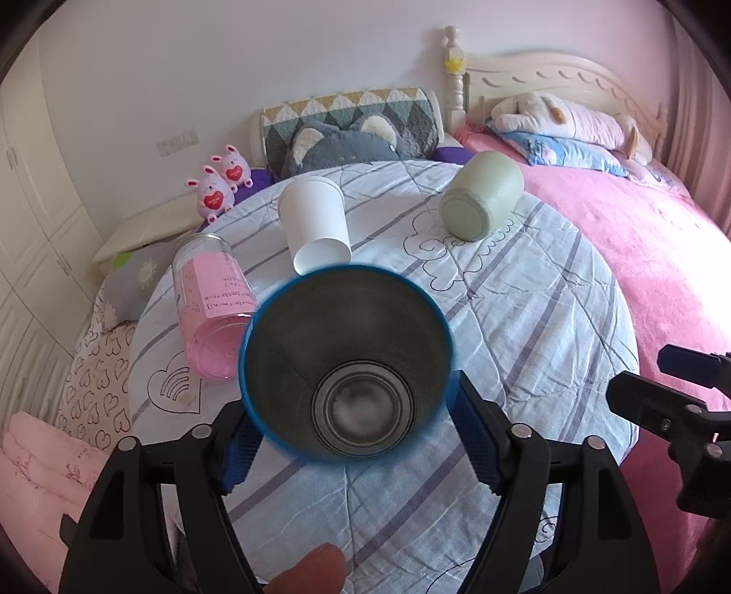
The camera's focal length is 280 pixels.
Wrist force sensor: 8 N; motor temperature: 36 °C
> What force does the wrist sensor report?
The wrist sensor reports a force of 8 N.
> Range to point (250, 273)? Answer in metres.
0.277
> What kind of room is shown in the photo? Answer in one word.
Bedroom
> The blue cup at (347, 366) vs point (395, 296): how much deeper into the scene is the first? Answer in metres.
0.025
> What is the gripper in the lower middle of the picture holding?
It is holding a round, open container with a blue rim and a grey inside.
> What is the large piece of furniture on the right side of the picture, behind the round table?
It is a bed with pink bedding.
